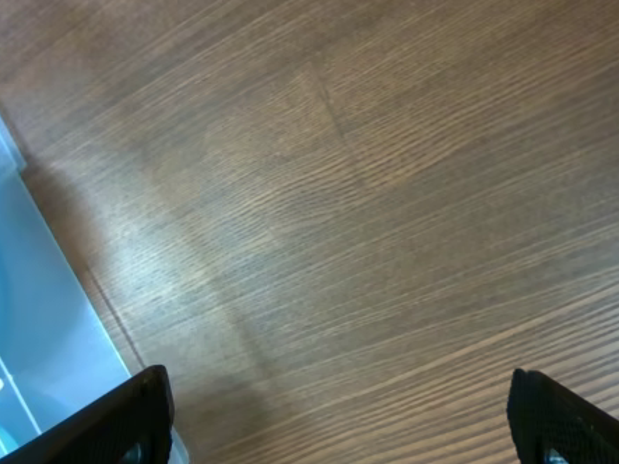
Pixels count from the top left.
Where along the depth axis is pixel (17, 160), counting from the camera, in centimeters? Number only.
37.6
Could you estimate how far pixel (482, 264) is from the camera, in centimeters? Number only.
28.7
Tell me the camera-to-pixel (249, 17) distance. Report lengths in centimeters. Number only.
31.6
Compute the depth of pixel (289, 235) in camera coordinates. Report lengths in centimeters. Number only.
32.2
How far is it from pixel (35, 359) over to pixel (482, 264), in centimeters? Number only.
28.8
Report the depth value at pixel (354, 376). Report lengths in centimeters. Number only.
31.9
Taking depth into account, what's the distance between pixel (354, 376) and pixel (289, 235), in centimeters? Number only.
10.9
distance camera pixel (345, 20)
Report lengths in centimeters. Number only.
29.8
